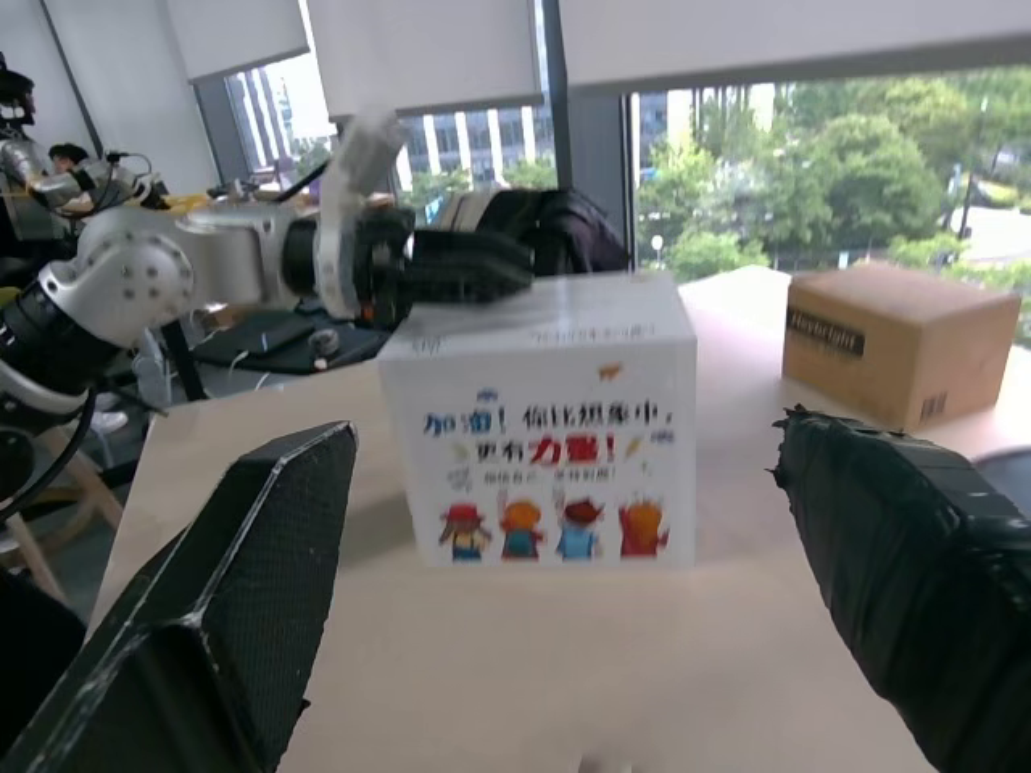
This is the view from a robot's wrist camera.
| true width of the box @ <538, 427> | 15.6 cm |
